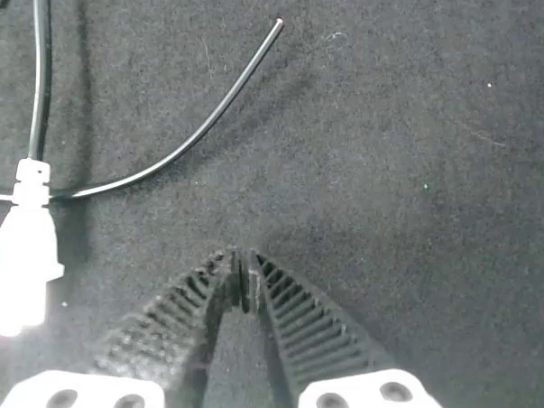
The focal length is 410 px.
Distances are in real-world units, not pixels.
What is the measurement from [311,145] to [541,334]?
0.302 ft

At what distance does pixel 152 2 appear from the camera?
0.143 meters

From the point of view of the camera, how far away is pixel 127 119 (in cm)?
14.0

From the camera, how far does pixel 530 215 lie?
130mm

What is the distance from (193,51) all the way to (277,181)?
0.178 feet

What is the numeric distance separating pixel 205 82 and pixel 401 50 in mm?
67

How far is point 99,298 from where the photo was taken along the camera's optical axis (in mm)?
136

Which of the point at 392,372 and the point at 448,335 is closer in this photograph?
the point at 392,372

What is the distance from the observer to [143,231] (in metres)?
0.137

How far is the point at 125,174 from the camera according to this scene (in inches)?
5.48

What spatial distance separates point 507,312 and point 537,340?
0.012 metres

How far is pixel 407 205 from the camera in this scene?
133 mm

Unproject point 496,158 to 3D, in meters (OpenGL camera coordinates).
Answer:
(0.072, 0.015, -0.132)

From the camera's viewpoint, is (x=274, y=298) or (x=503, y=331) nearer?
(x=274, y=298)

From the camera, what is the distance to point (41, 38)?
14.1 cm

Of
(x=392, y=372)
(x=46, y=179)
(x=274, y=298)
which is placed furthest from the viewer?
(x=46, y=179)

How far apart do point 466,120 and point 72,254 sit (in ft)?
0.450

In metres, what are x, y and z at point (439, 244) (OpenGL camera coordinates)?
(0.053, -0.013, -0.131)

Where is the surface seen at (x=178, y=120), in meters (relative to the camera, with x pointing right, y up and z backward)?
(-0.032, 0.029, -0.139)

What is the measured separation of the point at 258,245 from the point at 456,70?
0.284 ft

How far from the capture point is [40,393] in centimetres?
7.2

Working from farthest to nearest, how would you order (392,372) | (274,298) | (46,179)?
(46,179), (274,298), (392,372)

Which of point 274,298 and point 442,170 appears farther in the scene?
point 442,170
